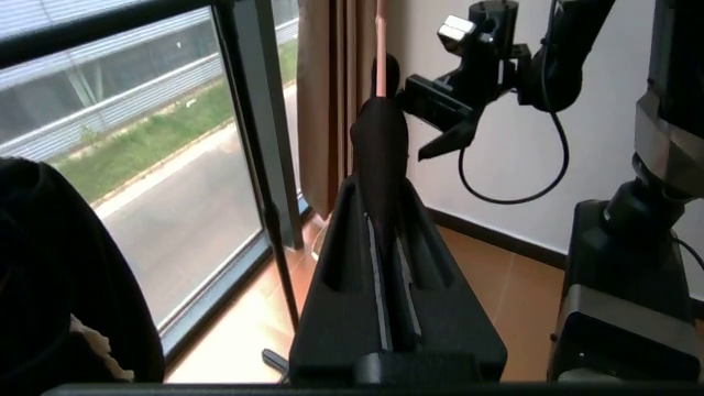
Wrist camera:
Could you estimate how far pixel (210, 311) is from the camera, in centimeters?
136.2 cm.
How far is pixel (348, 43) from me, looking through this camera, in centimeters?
108.7 cm.
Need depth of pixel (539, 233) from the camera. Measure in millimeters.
1494 mm.
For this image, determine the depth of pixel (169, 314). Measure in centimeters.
125.7 cm.
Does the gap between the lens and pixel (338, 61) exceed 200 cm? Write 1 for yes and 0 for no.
0
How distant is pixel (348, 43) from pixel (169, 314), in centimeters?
110.5 cm.
